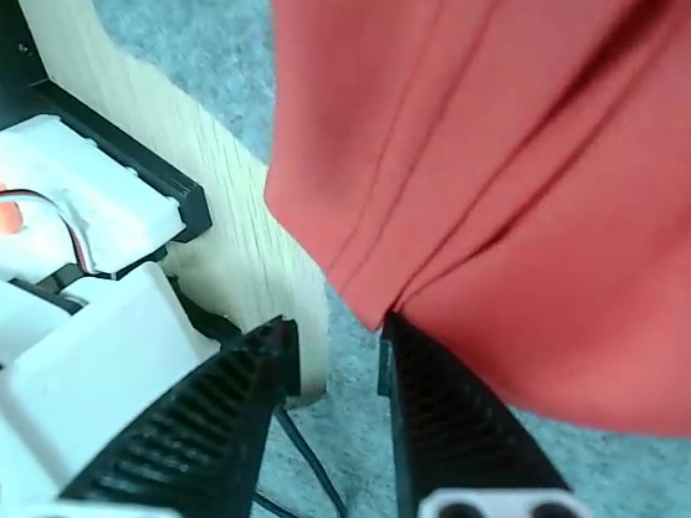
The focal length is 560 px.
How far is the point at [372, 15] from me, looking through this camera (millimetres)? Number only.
97
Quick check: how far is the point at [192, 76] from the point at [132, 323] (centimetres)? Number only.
6.0
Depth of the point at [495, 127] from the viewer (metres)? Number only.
0.099
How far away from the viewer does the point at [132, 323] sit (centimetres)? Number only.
13.3
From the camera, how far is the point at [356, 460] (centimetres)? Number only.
18.4
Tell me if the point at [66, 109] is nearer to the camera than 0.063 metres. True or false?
False
